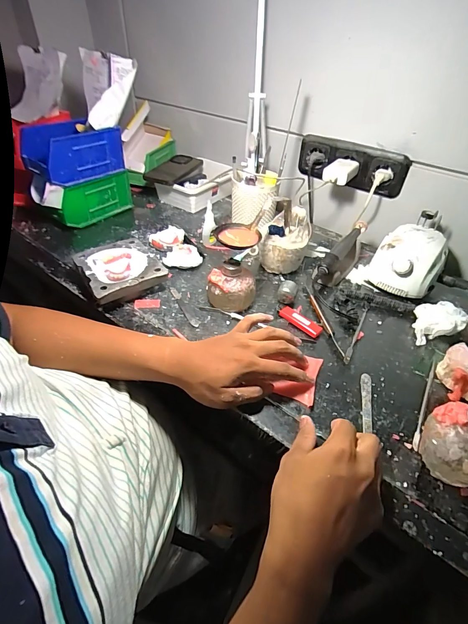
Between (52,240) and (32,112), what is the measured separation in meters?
0.273

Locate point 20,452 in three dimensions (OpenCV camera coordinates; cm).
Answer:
(-15.6, 10.3, 24.1)

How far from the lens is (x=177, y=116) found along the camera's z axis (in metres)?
0.839

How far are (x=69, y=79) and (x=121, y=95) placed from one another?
39.3 centimetres

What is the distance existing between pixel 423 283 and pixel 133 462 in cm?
49.7

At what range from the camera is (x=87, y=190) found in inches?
25.82

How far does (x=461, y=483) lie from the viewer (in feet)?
1.067

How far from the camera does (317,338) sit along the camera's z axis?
0.488 metres

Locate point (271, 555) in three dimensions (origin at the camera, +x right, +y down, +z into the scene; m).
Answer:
(0.030, 0.197, 0.267)

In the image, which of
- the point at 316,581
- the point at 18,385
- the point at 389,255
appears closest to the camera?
the point at 316,581

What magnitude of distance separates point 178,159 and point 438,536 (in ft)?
2.747

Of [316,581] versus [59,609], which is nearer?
[59,609]

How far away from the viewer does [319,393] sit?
1.371ft

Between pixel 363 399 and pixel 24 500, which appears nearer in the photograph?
pixel 24 500

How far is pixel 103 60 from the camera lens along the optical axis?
589 millimetres

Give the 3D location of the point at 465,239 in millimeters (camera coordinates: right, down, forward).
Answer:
(427, -133, 608)

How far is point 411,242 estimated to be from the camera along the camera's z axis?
55.6cm

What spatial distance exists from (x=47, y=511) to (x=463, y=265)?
72.3 centimetres

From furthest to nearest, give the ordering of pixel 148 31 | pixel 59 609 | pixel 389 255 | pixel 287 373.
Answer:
pixel 148 31 > pixel 389 255 > pixel 287 373 > pixel 59 609

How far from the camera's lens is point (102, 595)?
0.226 meters

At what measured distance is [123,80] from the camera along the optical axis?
22.92 inches

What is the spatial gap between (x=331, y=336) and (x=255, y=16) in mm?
634

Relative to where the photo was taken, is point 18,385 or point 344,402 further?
point 344,402
